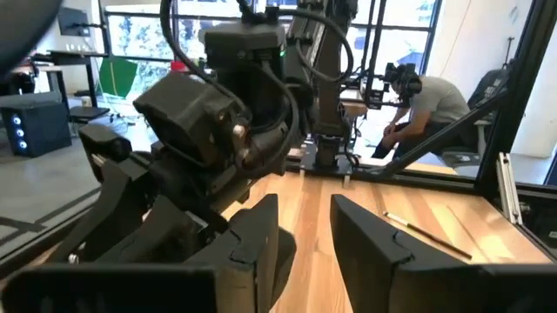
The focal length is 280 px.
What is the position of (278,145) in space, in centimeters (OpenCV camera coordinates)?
(-0.1, -1.1, 22.8)

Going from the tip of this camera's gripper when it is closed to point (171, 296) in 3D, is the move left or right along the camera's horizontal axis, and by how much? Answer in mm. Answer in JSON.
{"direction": "left", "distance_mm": 24}

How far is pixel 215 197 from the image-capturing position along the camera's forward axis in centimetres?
19.0

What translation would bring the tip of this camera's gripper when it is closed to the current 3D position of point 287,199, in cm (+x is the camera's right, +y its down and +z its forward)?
(0.5, 6.2, 45.7)

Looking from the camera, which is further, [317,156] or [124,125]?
[124,125]

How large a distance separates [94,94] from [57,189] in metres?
2.123

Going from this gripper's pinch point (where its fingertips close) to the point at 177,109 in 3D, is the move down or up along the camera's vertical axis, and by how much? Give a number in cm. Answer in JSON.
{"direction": "up", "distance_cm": 4.6}

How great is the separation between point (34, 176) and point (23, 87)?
1335 mm

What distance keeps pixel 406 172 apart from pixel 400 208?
0.541 ft

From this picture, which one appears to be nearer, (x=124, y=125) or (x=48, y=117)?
(x=48, y=117)

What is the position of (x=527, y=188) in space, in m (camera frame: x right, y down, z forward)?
(0.568, 0.066, 0.640)

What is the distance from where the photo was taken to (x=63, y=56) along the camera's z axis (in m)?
3.408

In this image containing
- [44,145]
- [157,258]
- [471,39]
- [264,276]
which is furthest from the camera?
[471,39]

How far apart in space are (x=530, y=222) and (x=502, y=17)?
3.667 m

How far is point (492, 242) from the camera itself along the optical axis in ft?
1.543

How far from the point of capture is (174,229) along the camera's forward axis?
15.8 centimetres

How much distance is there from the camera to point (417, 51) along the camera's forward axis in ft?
11.152

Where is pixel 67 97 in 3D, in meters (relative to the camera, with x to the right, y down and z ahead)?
(-2.801, -0.810, 3.670)

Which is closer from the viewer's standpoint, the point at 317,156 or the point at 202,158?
the point at 202,158

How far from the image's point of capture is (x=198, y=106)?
0.517 ft

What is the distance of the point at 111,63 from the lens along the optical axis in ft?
13.181

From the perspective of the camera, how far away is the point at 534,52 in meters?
0.532

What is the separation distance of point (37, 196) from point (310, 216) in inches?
98.48

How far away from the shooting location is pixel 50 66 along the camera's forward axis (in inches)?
127.97

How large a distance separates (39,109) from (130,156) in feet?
11.511

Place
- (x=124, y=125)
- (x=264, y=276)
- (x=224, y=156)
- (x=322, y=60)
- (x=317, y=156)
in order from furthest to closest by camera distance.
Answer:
(x=124, y=125)
(x=317, y=156)
(x=322, y=60)
(x=224, y=156)
(x=264, y=276)

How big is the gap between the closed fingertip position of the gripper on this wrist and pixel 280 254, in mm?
51
